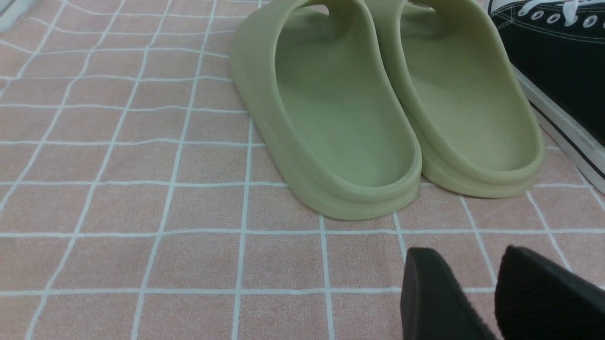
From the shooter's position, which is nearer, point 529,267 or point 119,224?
point 529,267

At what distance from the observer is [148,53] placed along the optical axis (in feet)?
1.440

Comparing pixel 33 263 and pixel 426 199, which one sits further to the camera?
pixel 426 199

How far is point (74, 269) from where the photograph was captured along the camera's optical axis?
0.840 feet

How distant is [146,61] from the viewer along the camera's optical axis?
1.405 feet

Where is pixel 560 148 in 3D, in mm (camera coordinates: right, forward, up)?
(218, 364, 23)

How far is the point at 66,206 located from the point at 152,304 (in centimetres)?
10.3

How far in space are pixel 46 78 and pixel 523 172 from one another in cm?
41.5

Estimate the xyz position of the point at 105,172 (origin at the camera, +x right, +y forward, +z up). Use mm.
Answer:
(-146, 315, 2)

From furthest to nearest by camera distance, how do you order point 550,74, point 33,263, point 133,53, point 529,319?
point 133,53 → point 550,74 → point 33,263 → point 529,319

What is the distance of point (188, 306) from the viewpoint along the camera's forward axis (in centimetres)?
24.3

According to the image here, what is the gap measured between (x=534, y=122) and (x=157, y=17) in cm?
41.3

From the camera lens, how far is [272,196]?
30.6 cm

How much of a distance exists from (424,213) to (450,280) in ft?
0.708

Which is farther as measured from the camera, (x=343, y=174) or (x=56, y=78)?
(x=56, y=78)

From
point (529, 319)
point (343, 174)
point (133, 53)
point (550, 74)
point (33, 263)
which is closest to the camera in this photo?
point (529, 319)

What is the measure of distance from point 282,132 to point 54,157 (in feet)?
0.584

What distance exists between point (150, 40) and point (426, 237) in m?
0.353

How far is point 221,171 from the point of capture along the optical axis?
1.055 ft

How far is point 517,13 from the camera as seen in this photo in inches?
16.07

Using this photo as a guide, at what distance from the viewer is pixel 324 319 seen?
24.2 centimetres

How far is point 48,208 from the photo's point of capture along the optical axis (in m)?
0.288

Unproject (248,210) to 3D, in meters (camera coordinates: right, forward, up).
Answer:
(-0.039, 0.296, -0.025)
